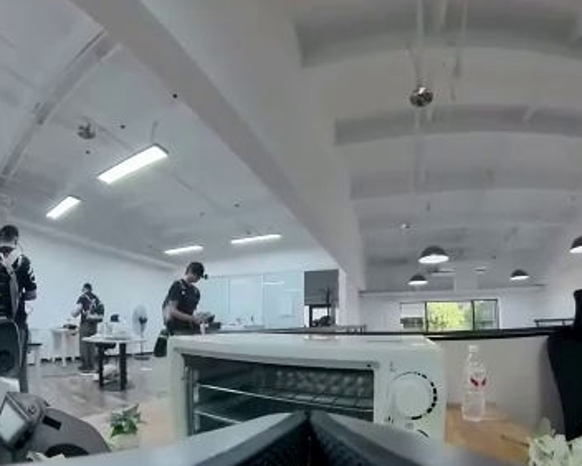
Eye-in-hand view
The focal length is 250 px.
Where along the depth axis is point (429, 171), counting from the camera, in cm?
~396.5 cm.
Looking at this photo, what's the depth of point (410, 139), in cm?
~341.2 cm.
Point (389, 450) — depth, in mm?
~57 mm.
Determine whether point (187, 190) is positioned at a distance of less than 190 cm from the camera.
Nope.
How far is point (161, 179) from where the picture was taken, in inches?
~171.9 in.
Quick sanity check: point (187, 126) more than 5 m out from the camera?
Nope.
